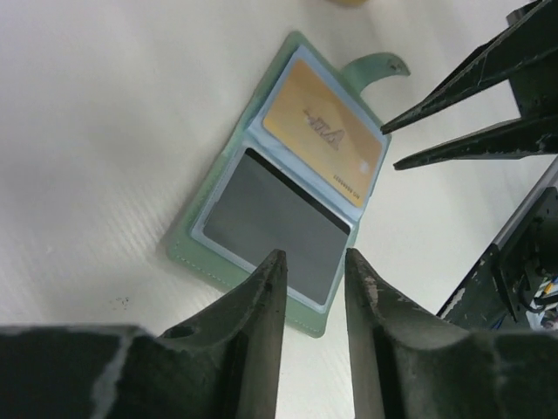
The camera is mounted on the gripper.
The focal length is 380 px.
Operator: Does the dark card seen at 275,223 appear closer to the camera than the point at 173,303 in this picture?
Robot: no
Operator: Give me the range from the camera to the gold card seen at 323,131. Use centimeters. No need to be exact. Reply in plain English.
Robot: In camera coordinates, the gold card seen at 323,131 has a depth of 23 cm.
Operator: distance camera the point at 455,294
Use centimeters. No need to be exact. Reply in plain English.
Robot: The camera is separated from the point at 455,294 by 31 cm.
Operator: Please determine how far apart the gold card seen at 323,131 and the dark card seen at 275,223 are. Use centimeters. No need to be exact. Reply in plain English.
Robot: The distance separating the gold card seen at 323,131 and the dark card seen at 275,223 is roughly 7 cm.
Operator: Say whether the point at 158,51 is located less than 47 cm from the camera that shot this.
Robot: yes
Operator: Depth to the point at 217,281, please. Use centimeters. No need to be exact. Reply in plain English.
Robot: In this image, the depth of the point at 217,281 is roughly 19 cm.
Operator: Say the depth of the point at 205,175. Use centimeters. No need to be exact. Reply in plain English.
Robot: In camera coordinates, the point at 205,175 has a depth of 19 cm.
